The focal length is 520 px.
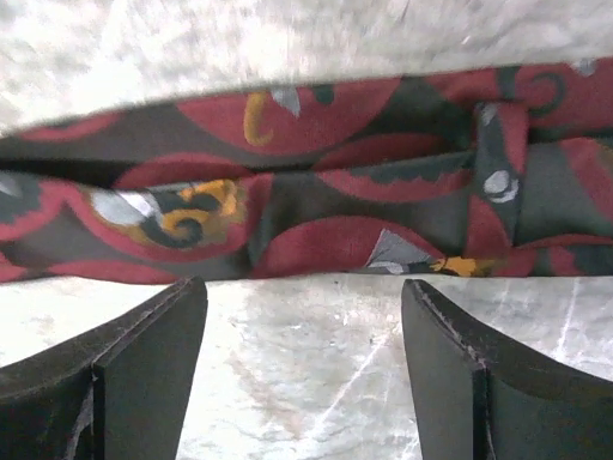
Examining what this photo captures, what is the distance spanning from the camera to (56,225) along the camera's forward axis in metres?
0.168

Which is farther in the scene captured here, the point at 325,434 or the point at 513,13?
the point at 325,434

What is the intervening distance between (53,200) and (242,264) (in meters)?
0.062

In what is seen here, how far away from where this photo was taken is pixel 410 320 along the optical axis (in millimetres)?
137

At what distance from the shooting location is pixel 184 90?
16.4 centimetres

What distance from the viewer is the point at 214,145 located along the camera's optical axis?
0.165 metres

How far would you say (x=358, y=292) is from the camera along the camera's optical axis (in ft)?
0.587

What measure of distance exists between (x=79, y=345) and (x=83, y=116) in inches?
3.95

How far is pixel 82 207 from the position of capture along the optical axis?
6.40 inches

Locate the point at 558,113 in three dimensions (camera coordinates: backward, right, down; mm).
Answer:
(-144, 71, -33)

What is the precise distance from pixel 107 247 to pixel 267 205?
0.053 metres

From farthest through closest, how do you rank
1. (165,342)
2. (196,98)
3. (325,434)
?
1. (325,434)
2. (196,98)
3. (165,342)

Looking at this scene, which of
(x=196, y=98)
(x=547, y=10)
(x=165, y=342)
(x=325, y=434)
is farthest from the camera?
(x=325, y=434)

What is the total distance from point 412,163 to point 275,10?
6.1 cm

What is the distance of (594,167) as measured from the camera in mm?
142

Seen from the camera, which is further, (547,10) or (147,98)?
(147,98)

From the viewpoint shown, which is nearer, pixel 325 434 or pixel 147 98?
pixel 147 98

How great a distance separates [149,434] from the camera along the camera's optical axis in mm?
105

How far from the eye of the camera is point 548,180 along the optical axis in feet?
0.472

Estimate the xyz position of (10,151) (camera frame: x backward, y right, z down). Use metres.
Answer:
(-0.176, -0.099, -0.026)

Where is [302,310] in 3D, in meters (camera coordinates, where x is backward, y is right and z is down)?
(-0.184, -0.001, 0.029)

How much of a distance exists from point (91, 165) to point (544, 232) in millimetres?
143

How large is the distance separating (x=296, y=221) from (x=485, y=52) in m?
0.075
